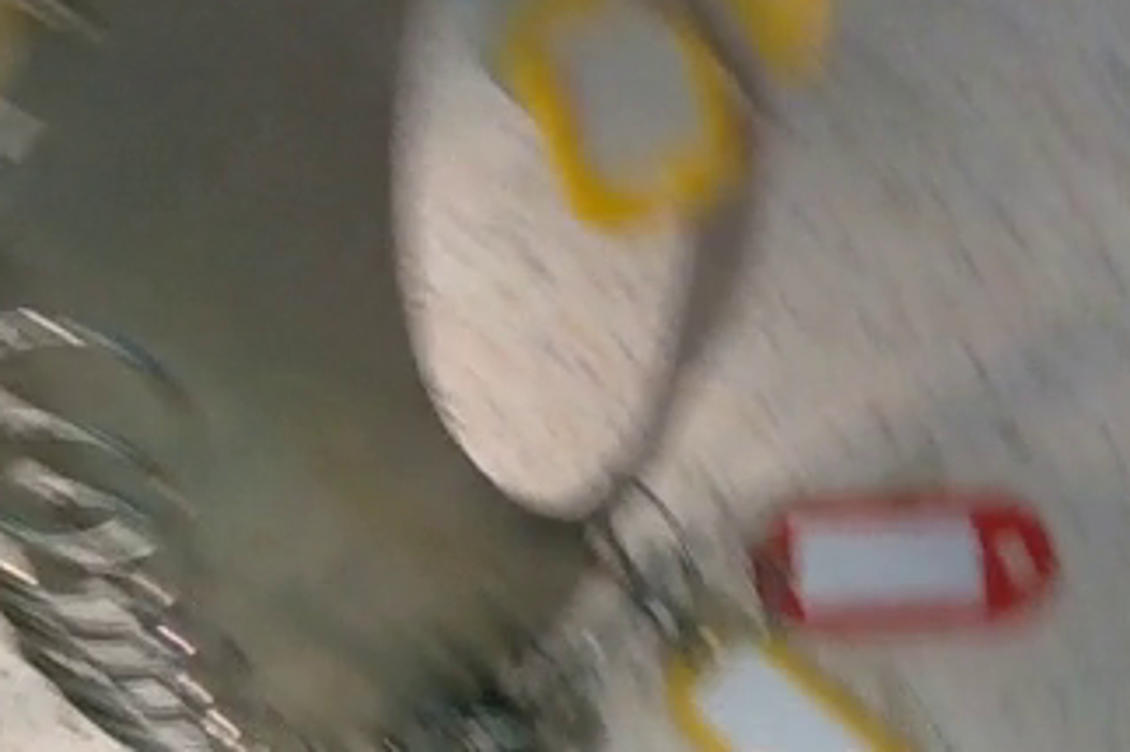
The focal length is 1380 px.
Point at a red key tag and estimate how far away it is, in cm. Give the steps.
Position in the image: (848, 561)
Endpoints: (757, 569), (1057, 559)
Size in the image = sqrt((1057 - 757)^2 + (569 - 559)^2) = 300 px
Actual size: about 5.0 cm
Depth = focal length * actual size / size in the image = 1380 * 5.0 / 300 = 23.0 cm
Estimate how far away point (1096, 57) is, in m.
0.261
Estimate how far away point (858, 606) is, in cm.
22.9
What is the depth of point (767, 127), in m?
0.273
